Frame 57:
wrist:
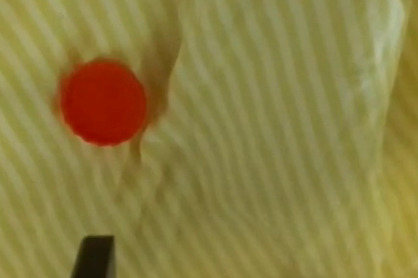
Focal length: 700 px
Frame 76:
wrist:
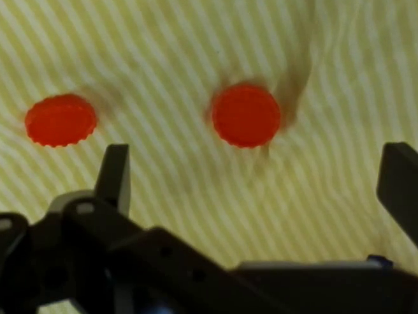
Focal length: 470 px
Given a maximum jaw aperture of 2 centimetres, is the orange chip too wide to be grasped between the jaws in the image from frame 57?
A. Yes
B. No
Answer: A
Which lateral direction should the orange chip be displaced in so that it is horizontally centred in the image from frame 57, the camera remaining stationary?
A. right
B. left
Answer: A
